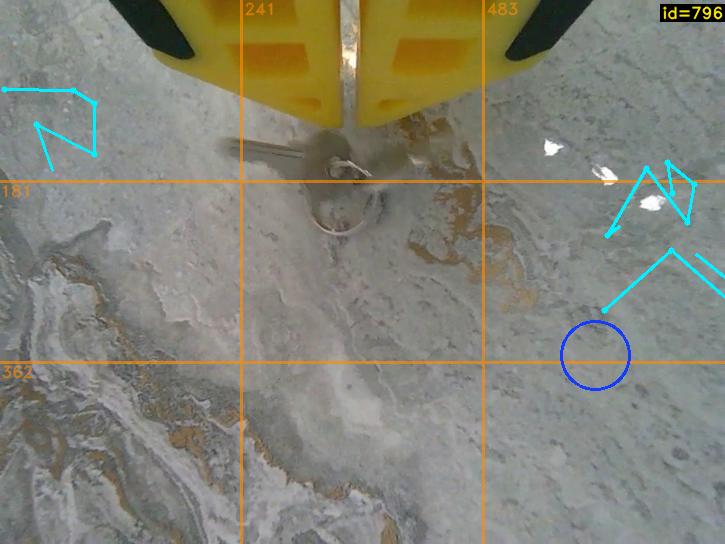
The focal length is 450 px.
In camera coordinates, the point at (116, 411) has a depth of 9 cm.
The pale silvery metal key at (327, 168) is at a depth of 10 cm.
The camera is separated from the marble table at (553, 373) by 8 cm.
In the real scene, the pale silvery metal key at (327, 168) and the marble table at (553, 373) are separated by 6 cm, point to point.
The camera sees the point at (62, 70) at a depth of 11 cm.
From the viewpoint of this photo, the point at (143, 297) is 10 cm away.
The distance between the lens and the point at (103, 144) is 11 cm.
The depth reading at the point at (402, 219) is 9 cm.
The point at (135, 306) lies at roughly 10 cm from the camera.
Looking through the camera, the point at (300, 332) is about 9 cm away.
